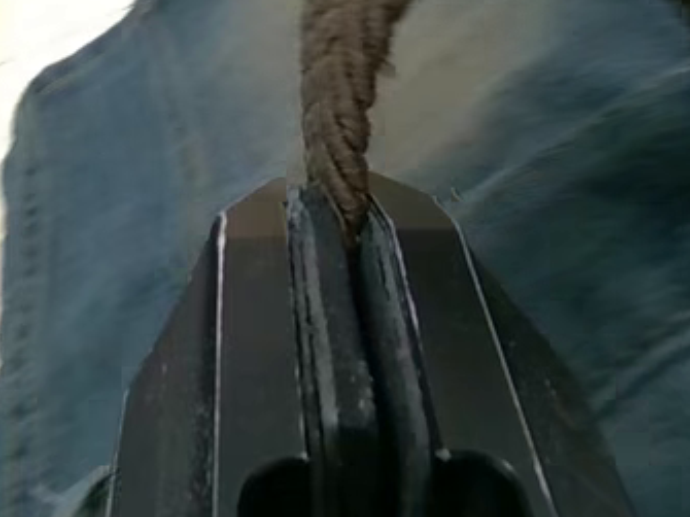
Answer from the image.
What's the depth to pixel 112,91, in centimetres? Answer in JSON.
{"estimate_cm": 31.8}

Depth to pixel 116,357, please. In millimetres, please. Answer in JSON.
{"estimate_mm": 223}

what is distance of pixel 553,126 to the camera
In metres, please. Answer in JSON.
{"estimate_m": 0.154}

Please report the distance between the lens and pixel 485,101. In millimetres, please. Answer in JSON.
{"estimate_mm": 172}

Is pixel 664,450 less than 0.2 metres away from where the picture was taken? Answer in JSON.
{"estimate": true}

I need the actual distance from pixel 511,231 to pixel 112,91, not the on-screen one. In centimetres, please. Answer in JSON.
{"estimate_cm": 22.0}

